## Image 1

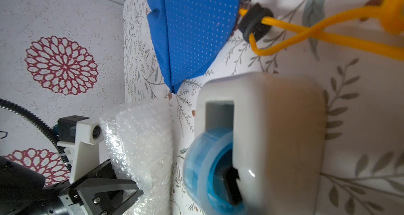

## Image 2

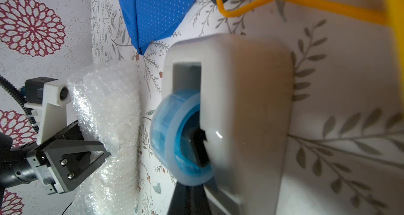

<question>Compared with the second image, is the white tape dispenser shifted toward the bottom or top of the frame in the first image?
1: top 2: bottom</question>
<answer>2</answer>
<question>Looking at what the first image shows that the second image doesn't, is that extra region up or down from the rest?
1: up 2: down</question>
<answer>1</answer>
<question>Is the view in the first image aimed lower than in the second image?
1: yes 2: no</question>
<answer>2</answer>
